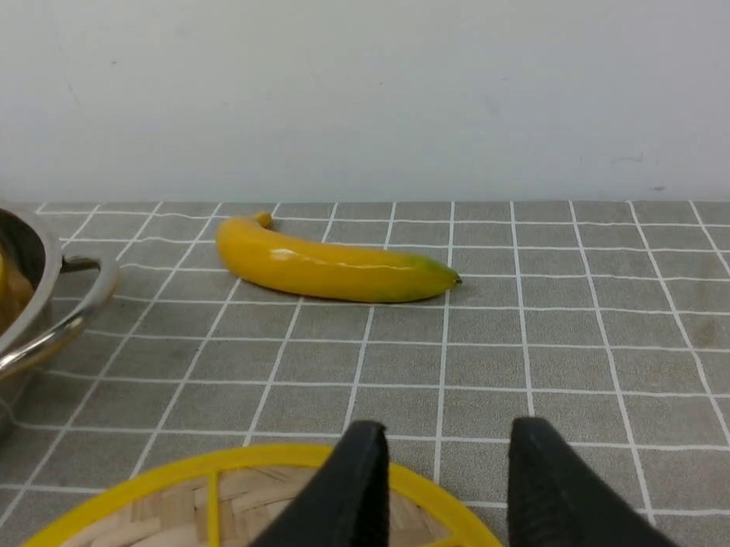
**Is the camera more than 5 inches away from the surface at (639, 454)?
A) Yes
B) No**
A) Yes

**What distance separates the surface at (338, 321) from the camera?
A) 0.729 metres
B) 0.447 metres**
B) 0.447 metres

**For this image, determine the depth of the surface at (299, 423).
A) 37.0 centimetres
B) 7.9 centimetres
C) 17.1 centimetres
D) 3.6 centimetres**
A) 37.0 centimetres

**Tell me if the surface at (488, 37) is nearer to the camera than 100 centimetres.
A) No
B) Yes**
B) Yes

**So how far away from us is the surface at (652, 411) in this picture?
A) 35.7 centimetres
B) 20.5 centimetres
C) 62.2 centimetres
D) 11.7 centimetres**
A) 35.7 centimetres

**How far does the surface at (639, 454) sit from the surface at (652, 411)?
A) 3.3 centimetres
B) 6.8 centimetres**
A) 3.3 centimetres

